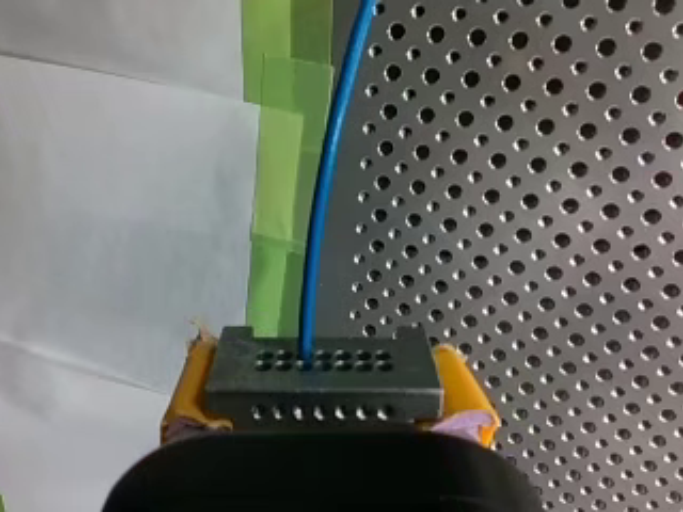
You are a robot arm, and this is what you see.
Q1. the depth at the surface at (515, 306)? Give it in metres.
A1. ~0.381 m

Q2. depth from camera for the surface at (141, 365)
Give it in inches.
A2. ~19.2 in

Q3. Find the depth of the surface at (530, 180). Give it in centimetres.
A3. ~34.8 cm

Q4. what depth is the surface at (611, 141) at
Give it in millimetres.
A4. ~331 mm

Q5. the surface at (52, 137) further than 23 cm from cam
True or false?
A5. true

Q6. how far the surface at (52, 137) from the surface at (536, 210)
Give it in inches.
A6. ~12.1 in

